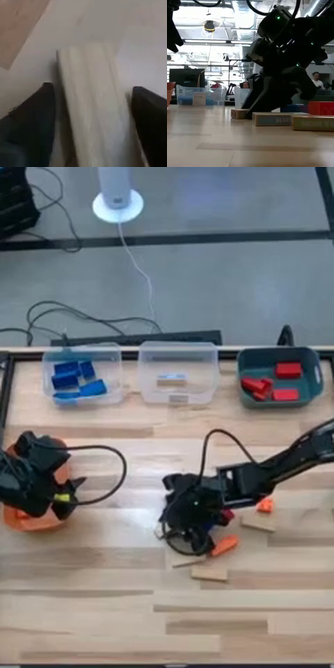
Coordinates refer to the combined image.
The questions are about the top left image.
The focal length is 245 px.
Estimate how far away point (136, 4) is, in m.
0.129
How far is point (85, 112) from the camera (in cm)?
8.7
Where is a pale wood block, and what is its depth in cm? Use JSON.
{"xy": [92, 98], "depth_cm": 8.9}
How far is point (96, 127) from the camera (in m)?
0.085
